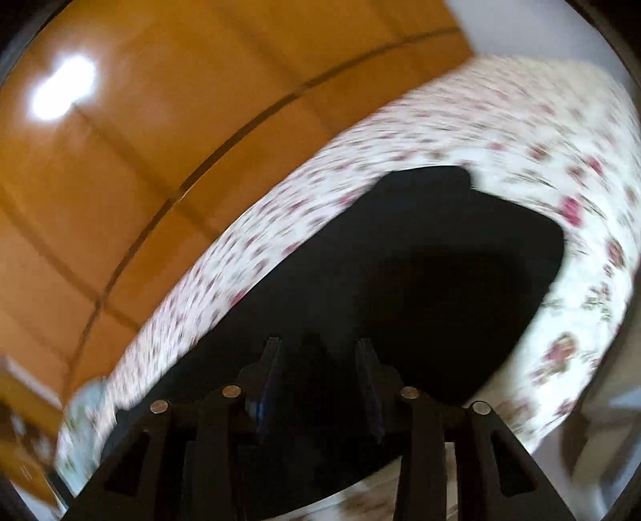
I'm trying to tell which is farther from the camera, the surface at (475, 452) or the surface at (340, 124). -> the surface at (340, 124)
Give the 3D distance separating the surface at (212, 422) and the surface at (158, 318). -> Looks like 594 mm.
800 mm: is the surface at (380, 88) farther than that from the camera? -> no
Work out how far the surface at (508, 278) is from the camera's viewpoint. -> 118 mm.
